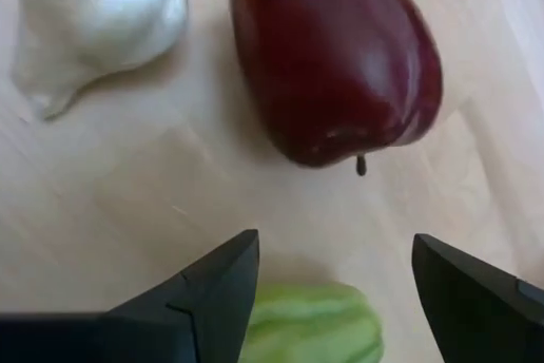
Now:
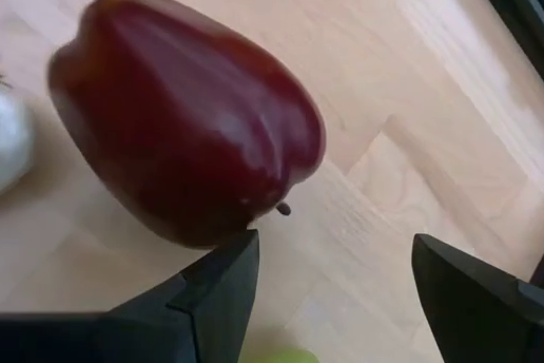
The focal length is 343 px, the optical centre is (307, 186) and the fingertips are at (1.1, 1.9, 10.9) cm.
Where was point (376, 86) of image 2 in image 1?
[464, 65]
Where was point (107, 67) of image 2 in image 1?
out of view
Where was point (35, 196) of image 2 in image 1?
[155, 84]
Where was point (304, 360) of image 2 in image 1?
[349, 296]
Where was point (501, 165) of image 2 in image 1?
out of view
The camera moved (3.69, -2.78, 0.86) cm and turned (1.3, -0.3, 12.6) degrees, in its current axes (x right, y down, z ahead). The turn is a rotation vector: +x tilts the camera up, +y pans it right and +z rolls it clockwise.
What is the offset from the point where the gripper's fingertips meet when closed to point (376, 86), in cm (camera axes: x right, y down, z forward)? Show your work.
Same point in image 1: (464, 65)
Lens distortion: small
With the camera's turn undone = (464, 65) rotated by (-1.3, 0.3, -12.6) degrees = (436, 42)
Shift in x = 436 − 376 = 60 px
Pixels from centre = 436 − 307 = 129 px
Depth = (focal length × move right − pixels from centre × move ahead) / shift = (343 × 3.69 − 129 × 0.86) / 60 = (1265.67 − 110.94) / 60 = 1154.73 / 60 = 19.2 cm
Right of the camera = (x − centre x) × depth / focal length = (376 − 307) × 19.2 / 343 = 3.9 cm
Down from the camera = (y − centre y) × depth / focal length = (86 − 186) × 19.2 / 343 = -5.6 cm
Offset = (right, down, depth) − fingertips = (3.9, -5.6, 19.2) − (1.1, 1.9, 10.9) = (2.8, -7.5, 8.3) cm
If I closed now, would that point be between the fingertips? no
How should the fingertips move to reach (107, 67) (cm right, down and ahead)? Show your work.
Same point in image 1: out of view, so can't triangulate
Depth by eye ≈ 8.9 cm
Right of the camera = (x − centre x) × depth / focal length = (107 − 307) × 8.9 / 343 = -5.2 cm
Down from the camera = (y − centre y) × depth / focal length = (67 − 186) × 8.9 / 343 = -3.1 cm
Offset = (right, down, depth) − fingertips = (-5.2, -3.1, 8.9) − (1.1, 1.9, 10.9) = (-6.3, -5.0, -2.0) cm
If I closed now, would that point be between the fingertips? no
